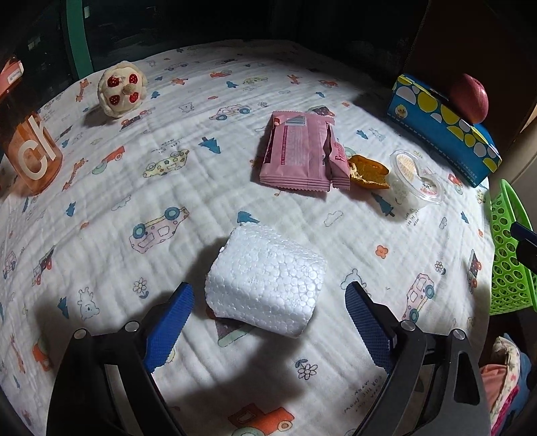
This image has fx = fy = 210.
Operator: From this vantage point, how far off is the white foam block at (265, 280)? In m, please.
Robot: 0.108 meters
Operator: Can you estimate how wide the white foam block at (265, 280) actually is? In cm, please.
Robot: 6.0 centimeters
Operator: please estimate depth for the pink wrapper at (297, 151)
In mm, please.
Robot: 171 millimeters
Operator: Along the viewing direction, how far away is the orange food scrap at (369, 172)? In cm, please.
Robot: 17.8 centimeters
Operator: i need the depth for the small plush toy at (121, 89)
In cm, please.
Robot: 17.6 centimeters
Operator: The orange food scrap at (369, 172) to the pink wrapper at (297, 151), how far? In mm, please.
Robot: 74 millimeters
